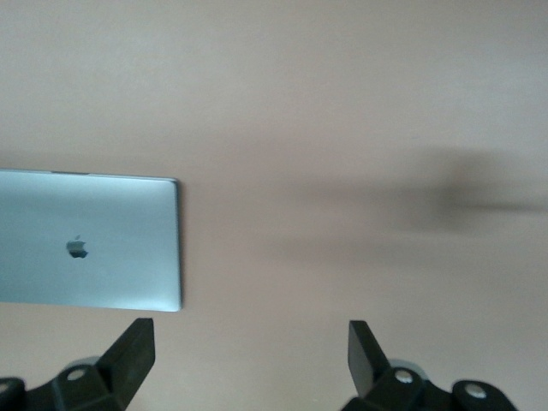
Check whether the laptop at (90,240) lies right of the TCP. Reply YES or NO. NO.
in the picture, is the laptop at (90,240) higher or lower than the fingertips Higher.
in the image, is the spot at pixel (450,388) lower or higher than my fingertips Lower.
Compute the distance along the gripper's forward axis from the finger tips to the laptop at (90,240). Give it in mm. 324 mm.
